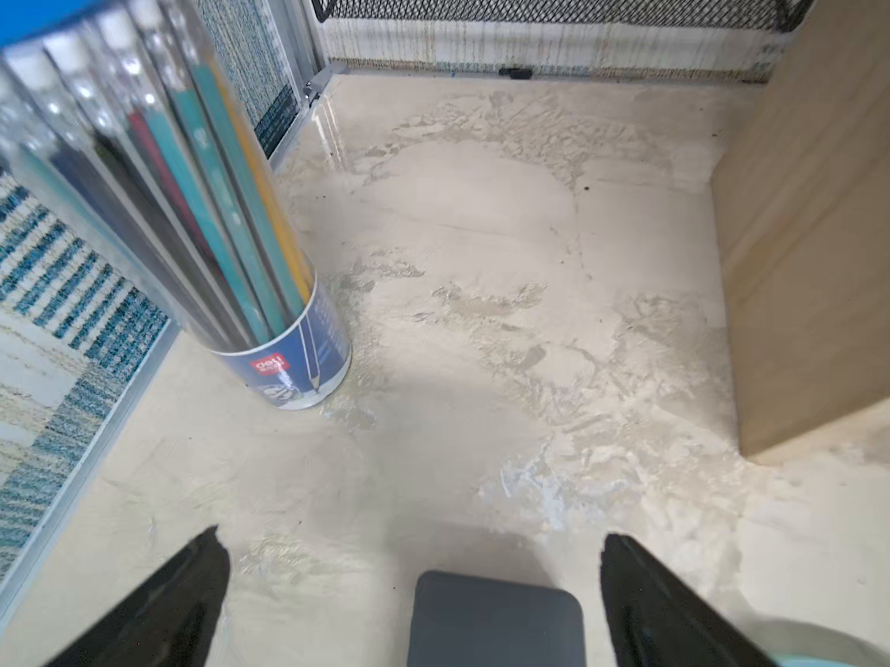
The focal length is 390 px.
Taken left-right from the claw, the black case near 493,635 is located 3.2 cm to the right.
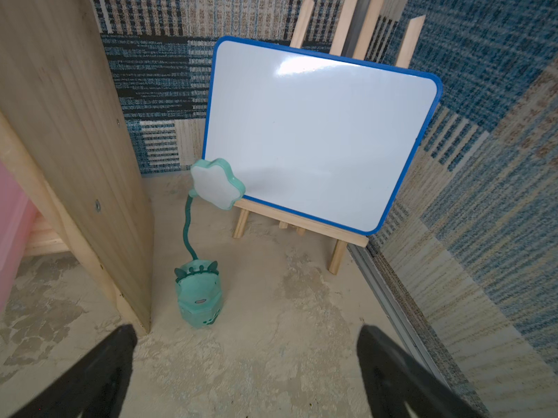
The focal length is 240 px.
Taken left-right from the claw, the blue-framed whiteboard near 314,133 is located 9.4 cm to the right.
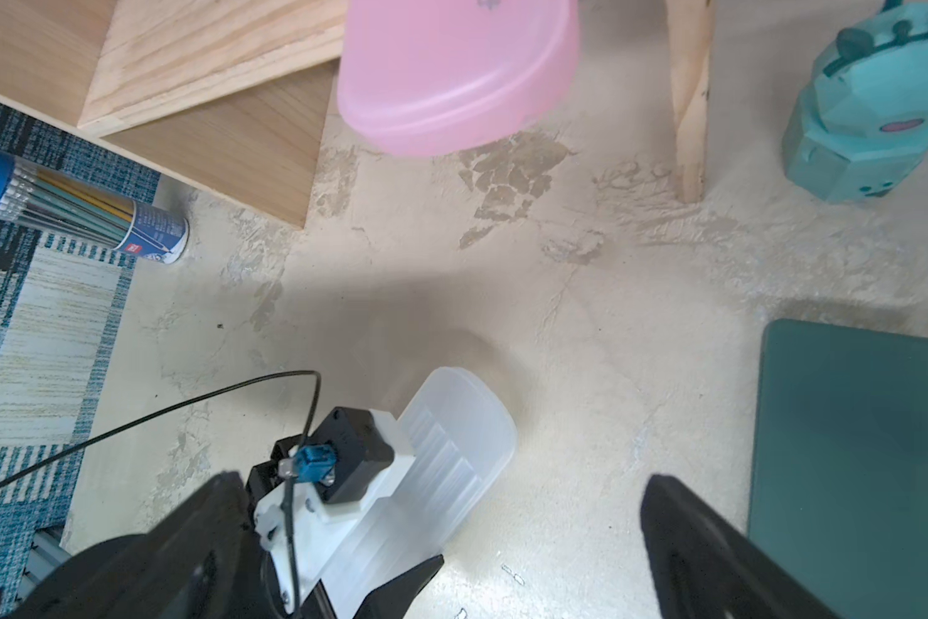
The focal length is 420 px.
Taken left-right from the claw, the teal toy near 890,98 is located 19.3 cm to the right.
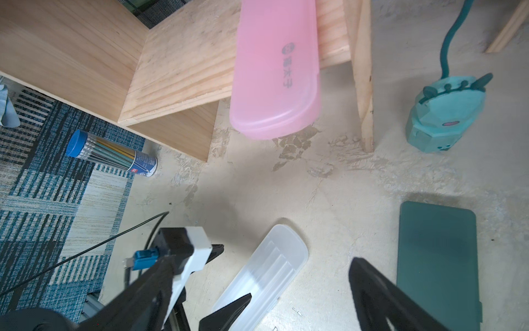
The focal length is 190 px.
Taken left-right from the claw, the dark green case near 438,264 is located 20.9 cm to the right.
